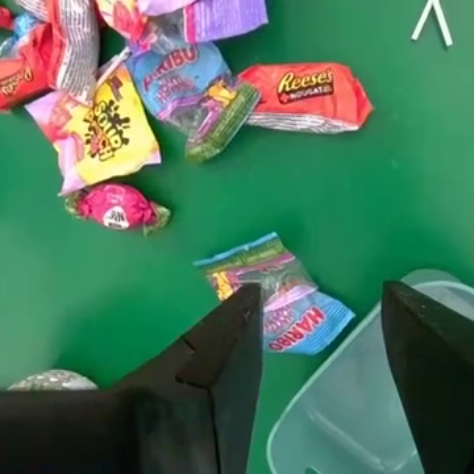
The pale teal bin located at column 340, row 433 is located 21 centimeters from the end effector's fingertips.
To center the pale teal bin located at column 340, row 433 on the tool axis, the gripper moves 3 centimeters to the right and 17 centimeters down.
